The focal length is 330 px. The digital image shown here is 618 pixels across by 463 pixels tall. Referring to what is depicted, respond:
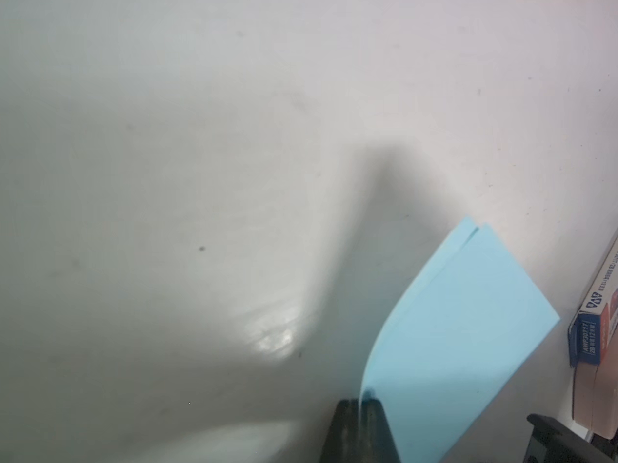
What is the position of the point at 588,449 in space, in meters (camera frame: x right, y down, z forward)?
(0.123, 0.090, 0.126)

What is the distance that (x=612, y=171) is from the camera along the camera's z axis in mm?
256

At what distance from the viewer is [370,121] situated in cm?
8.6

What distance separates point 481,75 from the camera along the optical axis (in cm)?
11.3

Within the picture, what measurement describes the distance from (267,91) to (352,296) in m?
0.06

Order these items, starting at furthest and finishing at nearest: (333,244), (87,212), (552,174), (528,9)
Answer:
(552,174)
(528,9)
(333,244)
(87,212)

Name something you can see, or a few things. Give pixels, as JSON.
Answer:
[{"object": "light blue paper", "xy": [457, 336]}]

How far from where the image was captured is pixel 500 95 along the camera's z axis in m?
0.12

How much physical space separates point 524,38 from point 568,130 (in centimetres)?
7.8

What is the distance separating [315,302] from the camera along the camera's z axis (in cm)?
8.7

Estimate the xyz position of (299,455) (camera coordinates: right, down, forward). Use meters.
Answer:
(-0.002, 0.058, 0.092)

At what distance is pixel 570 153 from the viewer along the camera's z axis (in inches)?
7.12

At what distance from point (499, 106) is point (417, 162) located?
0.06m

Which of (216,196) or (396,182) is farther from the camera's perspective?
(396,182)

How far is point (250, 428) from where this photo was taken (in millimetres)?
82

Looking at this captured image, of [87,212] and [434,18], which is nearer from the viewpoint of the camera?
[87,212]

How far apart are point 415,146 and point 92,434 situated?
0.10m

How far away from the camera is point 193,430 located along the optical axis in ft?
0.24
